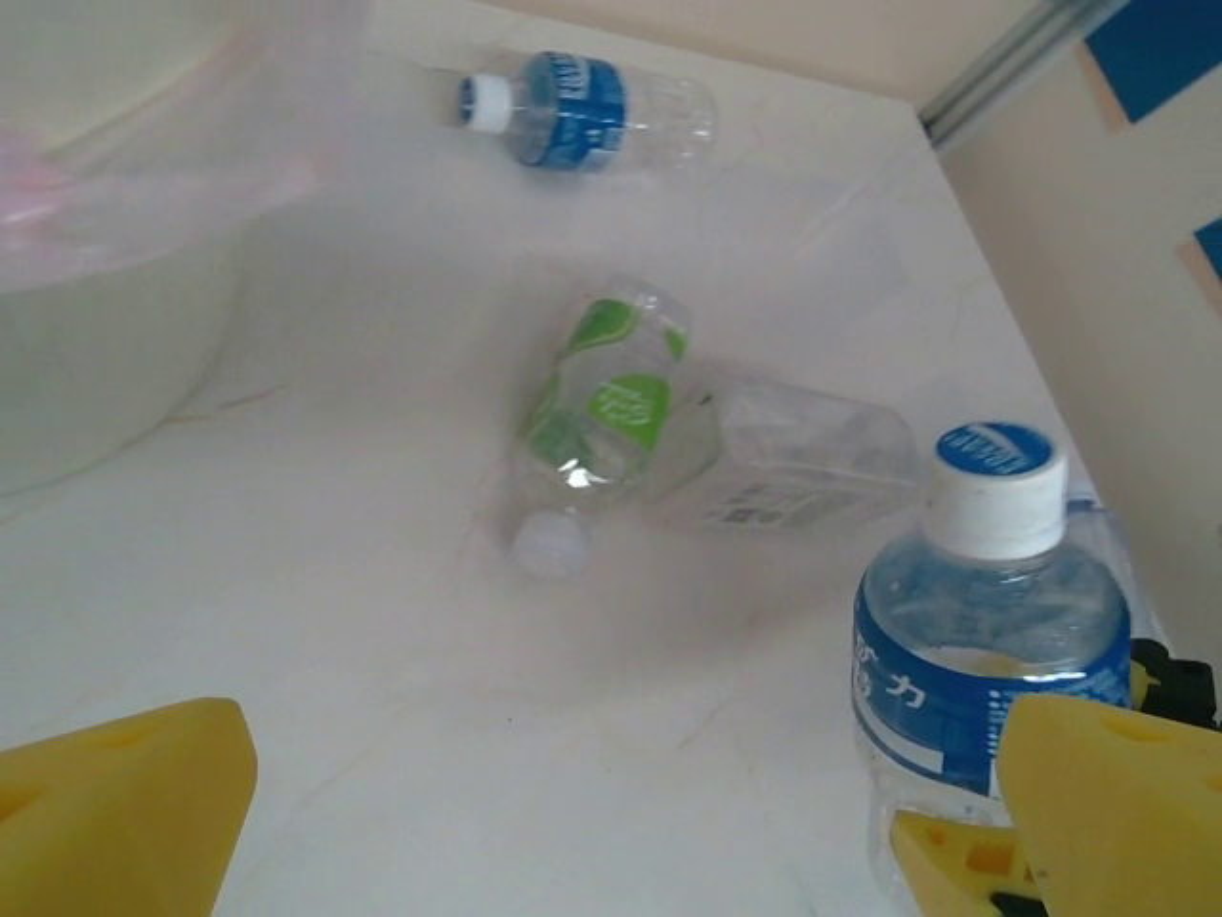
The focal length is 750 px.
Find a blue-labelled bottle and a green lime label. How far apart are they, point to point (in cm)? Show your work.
Blue-labelled bottle: pixel (575, 113), depth ≈ 42.2 cm
Green lime label: pixel (631, 405), depth ≈ 35.9 cm
Difference across the image ≈ 17.2 cm
Depth difference = 42.2 - 35.9 = 6.3 cm
Total distance = sqrt(difference across the image^2 + depth difference^2) = sqrt(17.2^2 + 6.3^2) = 18.3 cm
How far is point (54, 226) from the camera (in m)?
0.144
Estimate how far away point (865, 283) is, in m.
0.592
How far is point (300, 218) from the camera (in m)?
0.378
